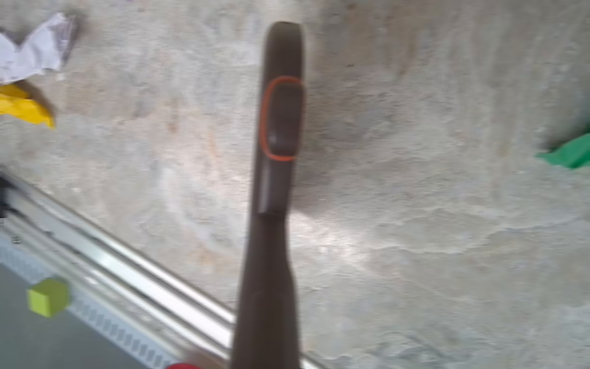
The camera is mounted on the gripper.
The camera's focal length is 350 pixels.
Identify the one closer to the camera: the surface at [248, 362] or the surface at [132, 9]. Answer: surface at [248, 362]
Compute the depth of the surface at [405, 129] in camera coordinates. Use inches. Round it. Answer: 11
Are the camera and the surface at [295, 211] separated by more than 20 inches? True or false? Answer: False
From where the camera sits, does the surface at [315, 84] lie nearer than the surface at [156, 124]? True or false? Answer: True
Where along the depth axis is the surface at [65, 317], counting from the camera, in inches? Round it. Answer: 16
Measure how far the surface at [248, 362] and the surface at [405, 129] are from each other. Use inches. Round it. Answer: 8
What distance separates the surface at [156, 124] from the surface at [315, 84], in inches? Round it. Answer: 6
